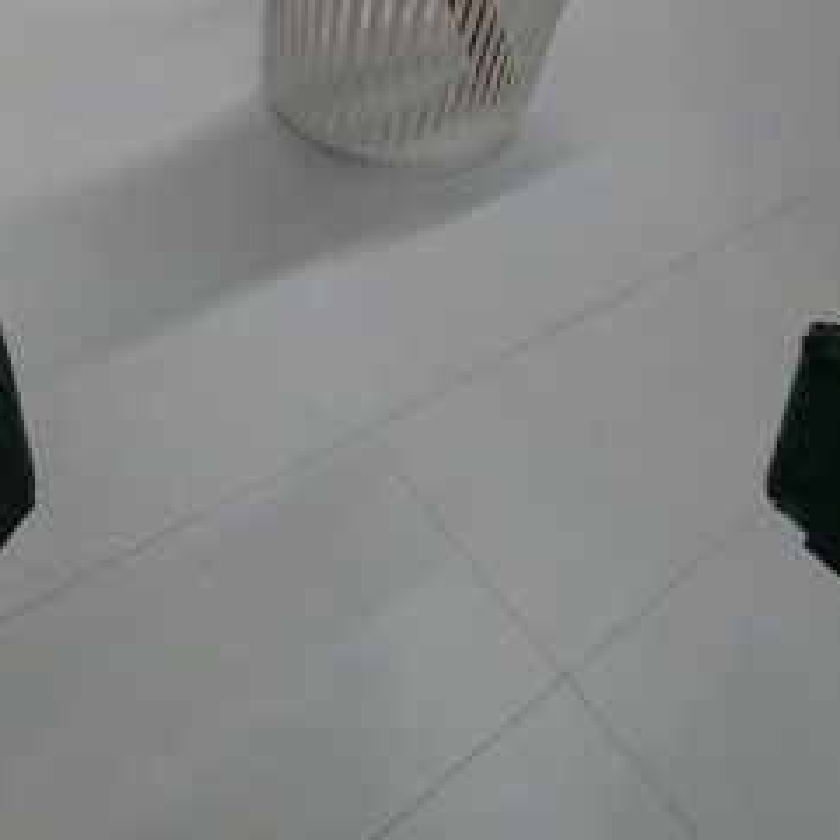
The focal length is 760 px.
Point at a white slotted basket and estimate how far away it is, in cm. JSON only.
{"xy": [400, 78], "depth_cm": 28.4}
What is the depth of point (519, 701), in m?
0.198
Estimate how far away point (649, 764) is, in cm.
19.4
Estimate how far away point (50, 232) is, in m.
0.268
